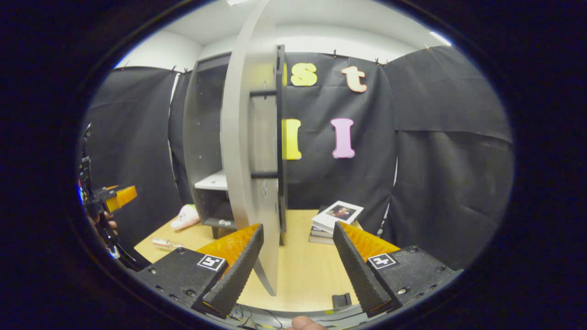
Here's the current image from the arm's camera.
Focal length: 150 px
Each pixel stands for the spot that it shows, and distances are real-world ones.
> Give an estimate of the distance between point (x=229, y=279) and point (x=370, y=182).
About 1.063 metres.
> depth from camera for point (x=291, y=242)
About 0.616 metres.
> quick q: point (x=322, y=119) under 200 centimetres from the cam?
Yes.
